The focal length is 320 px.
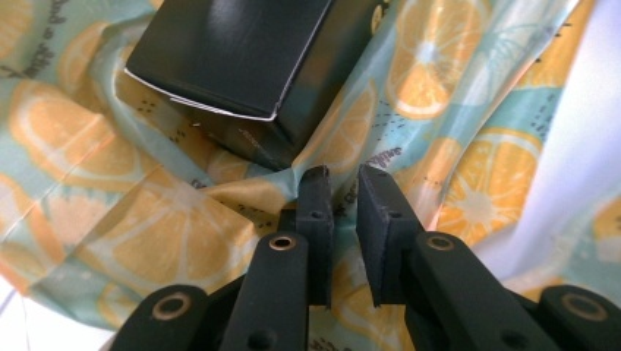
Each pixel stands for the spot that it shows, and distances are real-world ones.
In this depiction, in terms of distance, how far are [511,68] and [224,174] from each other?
12.1cm

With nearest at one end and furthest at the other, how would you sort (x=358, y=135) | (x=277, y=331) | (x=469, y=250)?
1. (x=277, y=331)
2. (x=469, y=250)
3. (x=358, y=135)

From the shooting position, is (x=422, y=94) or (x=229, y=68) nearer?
(x=229, y=68)

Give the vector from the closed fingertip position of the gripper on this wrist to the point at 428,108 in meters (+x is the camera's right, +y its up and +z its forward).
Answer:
(0.038, 0.034, 0.015)

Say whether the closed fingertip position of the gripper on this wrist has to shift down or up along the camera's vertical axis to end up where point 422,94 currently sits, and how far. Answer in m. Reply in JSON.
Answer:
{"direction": "up", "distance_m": 0.041}

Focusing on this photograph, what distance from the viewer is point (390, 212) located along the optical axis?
0.08 meters

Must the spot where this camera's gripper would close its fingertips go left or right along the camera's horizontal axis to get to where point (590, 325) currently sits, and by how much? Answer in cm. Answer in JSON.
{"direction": "right", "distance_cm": 3.7}

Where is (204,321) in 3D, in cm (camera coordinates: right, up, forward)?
(-1.9, -2.6, 5.5)

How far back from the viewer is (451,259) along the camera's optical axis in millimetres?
66

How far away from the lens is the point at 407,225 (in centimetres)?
7.6

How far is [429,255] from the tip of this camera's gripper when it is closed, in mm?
50

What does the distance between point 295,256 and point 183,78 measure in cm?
5.5

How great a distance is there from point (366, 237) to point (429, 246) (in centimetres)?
2.2

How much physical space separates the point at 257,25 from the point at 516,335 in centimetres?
8.6

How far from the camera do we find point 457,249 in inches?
2.74

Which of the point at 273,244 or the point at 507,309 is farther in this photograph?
the point at 273,244

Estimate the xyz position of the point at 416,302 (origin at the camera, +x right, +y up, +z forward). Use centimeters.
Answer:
(2.4, -2.9, 7.2)

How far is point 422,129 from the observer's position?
11.6 cm

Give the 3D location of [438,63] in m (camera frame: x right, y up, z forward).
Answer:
(0.052, 0.046, 0.130)

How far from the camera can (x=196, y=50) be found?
85 millimetres

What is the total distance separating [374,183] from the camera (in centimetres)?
9.2

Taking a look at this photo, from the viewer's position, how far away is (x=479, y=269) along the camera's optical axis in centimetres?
6.2

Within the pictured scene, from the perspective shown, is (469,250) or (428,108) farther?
(428,108)

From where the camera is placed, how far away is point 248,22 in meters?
0.08

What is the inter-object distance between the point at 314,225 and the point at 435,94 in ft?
0.28

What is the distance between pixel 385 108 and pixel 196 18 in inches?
3.02

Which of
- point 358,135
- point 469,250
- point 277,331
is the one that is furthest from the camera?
point 358,135
